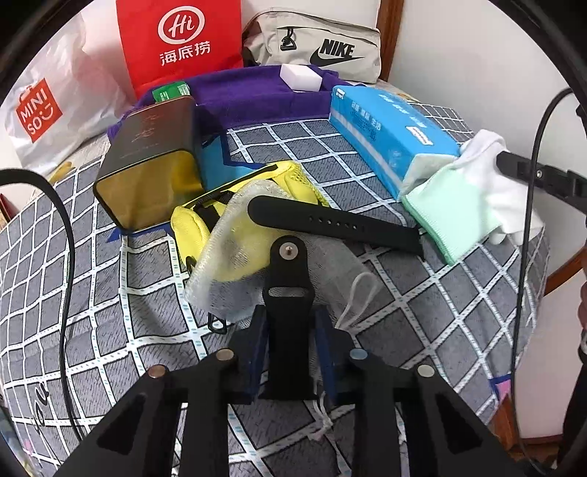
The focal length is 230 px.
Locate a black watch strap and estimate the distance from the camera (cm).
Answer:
[286,286], 11.7 cm

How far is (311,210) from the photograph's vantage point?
133 mm

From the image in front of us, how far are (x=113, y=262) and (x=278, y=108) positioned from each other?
0.775 ft

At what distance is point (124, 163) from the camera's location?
0.11 metres

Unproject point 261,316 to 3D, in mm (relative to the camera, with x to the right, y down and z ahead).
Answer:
(-14, 30, 105)

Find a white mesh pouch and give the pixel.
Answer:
(256,257)

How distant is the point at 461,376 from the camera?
105 mm

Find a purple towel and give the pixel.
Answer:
(253, 95)

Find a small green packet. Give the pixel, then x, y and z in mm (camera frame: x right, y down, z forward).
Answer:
[170,91], at (-182, -248, 240)

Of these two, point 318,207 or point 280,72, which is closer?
point 318,207

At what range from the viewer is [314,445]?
87mm

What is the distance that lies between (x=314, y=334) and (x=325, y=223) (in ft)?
0.21

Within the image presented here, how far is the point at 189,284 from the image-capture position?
0.341ft

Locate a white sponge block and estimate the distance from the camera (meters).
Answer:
[301,75], 0.278 meters

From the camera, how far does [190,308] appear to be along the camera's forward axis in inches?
4.90

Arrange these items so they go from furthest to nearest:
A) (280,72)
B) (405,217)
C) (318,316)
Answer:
(280,72) → (405,217) → (318,316)

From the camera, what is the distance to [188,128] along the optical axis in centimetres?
13.1

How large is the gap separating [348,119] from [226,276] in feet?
0.69

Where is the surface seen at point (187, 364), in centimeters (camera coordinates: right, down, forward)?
(-5.6, 6.0, 10.4)

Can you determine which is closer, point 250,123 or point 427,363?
point 427,363

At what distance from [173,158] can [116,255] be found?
0.09 meters

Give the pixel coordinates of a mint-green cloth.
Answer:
(444,209)

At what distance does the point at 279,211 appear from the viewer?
0.13m
